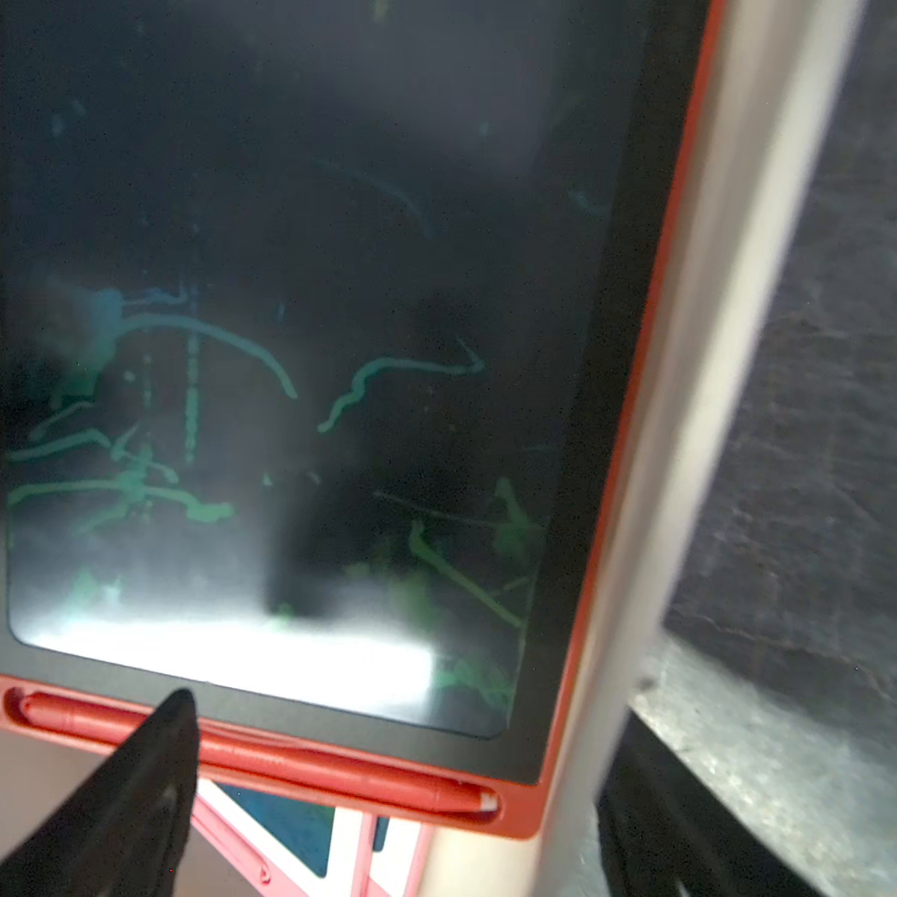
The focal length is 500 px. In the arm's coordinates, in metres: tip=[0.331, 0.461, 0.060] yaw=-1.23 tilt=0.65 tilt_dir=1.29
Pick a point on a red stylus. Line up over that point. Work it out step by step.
Red stylus: pixel (348, 768)
Going straight down, the gripper lands at: (396, 716)
Gap right in the image ≈ -0.010 m
Gap up in the image ≈ -0.012 m
Image right, in the arm's axes = (cos(yaw), sin(yaw)) = (cos(-1.23), sin(-1.23)) = (0.334, -0.942)
Image up, in the arm's axes = (-sin(yaw), cos(yaw)) = (0.942, 0.334)
Move = gap right × image right + gap up × image up = -0.010 × (0.334, -0.942) + (-0.012) × (0.942, 0.334) = (-0.015, 0.005) m
New position = tip + move = (0.331, 0.461) + (-0.015, 0.005) = (0.316, 0.466) m
Length of the move = √((-0.015)² + 0.005²) = 0.016 m
Lined up before moving (within 0.02 m)? 0.016 < 0.02, so yes
